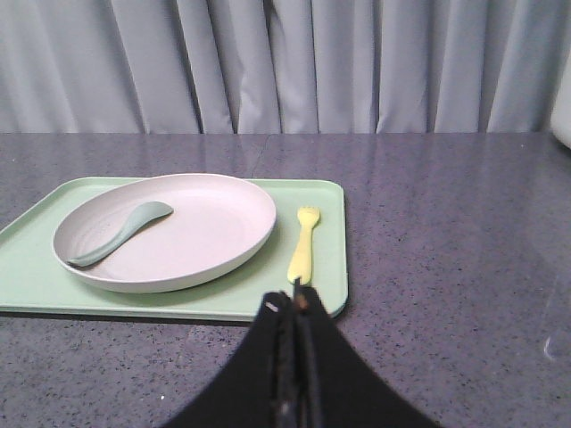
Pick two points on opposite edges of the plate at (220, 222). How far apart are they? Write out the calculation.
Physical size ~ 21.4 cm
Edges: (54, 252), (276, 215)
Size in the image = sqrt((276 - 54)**2 + (252 - 215)**2) = 225 px
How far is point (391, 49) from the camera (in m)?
0.703
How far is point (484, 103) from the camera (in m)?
0.744
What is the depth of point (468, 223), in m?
0.487
